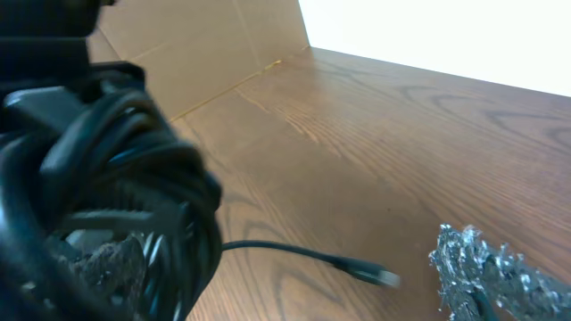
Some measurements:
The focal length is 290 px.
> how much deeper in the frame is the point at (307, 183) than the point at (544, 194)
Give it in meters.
0.157 m
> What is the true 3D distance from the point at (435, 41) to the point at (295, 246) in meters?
0.566 m
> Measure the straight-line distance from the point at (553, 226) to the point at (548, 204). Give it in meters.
0.036 m
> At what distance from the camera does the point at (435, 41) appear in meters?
0.661 m
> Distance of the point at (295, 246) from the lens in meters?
0.447 m
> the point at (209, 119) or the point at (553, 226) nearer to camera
the point at (553, 226)
